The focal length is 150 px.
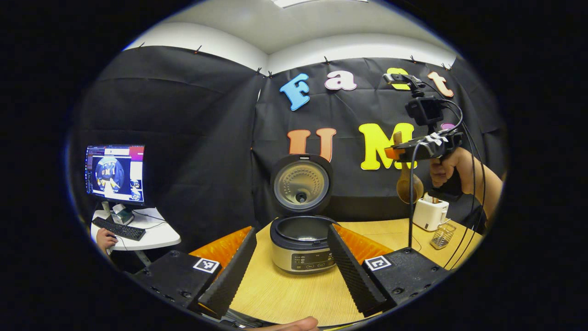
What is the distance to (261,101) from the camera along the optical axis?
3.394 ft

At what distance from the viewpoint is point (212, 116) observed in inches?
31.18

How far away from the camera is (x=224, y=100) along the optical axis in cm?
83.8

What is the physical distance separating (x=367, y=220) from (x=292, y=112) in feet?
3.030

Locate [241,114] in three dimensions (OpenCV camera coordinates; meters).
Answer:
(-0.374, -0.434, 0.953)

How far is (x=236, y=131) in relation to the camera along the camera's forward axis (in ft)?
3.055

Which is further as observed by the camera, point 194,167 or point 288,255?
point 194,167

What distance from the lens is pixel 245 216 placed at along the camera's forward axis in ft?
3.066

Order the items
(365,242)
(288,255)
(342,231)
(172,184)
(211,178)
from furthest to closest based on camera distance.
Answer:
(211,178) → (172,184) → (288,255) → (342,231) → (365,242)

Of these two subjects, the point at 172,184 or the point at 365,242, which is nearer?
the point at 365,242

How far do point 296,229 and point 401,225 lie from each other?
22.13 inches

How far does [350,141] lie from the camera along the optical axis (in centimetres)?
76.1

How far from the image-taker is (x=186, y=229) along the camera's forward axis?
65.7 cm

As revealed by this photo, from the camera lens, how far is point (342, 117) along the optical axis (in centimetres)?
78.8

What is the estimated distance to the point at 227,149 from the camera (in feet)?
2.902

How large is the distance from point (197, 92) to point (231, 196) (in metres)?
0.813

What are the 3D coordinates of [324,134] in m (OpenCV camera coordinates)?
(0.187, -0.215, 0.838)

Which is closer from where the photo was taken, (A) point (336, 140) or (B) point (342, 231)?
(B) point (342, 231)

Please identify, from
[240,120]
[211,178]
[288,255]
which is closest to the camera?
[288,255]

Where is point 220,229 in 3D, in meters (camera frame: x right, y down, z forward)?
(-0.491, 0.477, 0.810)

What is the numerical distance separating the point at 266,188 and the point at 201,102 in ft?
2.592

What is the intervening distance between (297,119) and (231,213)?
842 mm

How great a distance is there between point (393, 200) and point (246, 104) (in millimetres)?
1216
